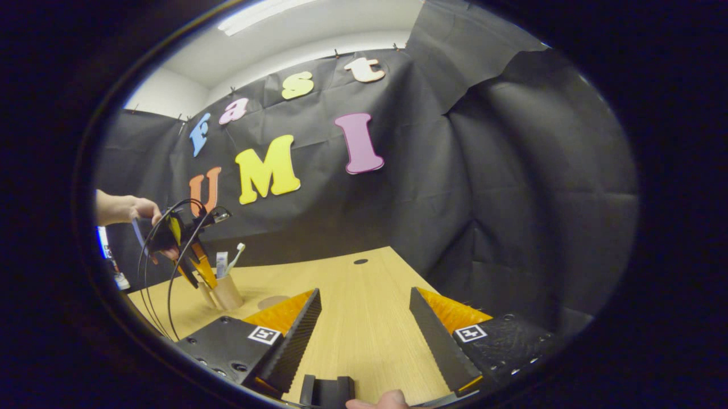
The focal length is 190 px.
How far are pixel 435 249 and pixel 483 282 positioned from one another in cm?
30.9

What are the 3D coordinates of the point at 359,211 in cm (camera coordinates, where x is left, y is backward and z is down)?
(2.7, -80.8, 0.5)

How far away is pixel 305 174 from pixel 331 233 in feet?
1.10

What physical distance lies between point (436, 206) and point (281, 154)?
2.643ft

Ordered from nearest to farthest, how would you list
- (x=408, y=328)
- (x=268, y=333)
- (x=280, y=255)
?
(x=268, y=333)
(x=408, y=328)
(x=280, y=255)

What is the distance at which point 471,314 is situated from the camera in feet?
0.28

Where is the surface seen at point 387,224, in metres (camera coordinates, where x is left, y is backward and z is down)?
(-0.098, -0.814, 0.074)

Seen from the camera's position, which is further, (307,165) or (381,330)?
(307,165)

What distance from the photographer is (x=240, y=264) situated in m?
0.78

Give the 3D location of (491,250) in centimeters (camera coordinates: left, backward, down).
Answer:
(-52.8, -62.1, 19.2)

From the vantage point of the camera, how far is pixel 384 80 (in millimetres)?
777

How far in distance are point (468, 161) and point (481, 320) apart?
0.77 m

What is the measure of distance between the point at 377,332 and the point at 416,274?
0.26 meters

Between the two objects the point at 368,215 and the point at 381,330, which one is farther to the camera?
the point at 368,215

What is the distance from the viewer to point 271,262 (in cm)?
79.3

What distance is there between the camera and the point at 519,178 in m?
0.44

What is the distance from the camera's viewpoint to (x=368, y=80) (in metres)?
0.81

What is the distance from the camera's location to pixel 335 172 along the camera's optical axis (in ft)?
2.60

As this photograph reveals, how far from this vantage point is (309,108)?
0.86 m

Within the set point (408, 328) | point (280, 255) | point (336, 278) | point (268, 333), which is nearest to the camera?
point (268, 333)

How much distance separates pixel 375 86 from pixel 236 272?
132.9 cm

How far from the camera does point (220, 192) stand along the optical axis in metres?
0.83
